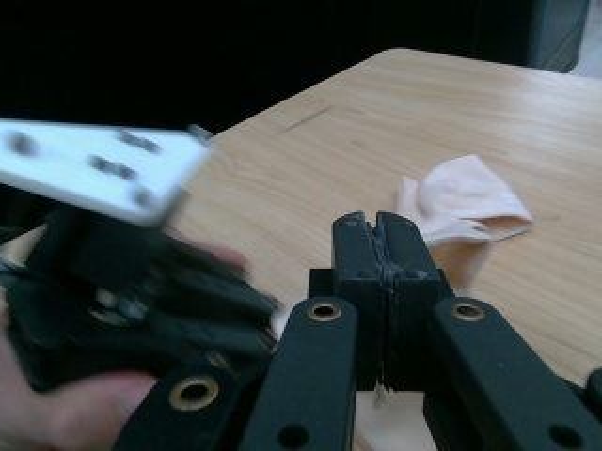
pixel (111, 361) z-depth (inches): 4.9
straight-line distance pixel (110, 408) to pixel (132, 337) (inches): 1.0
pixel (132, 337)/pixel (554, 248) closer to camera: pixel (132, 337)
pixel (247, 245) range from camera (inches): 13.3
